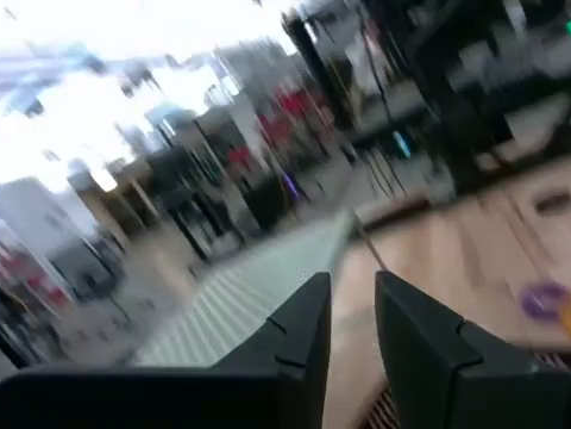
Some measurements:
What's the camera depth reading for the spot at (69, 265) (m)?
Answer: 4.77
The spot at (123, 123) is how far from the camera (m)?
Answer: 4.86
The spot at (52, 261) — depth (m)?
Answer: 4.69
Along the viewing direction, how far away is the spot at (535, 114) (m)?
Answer: 0.92
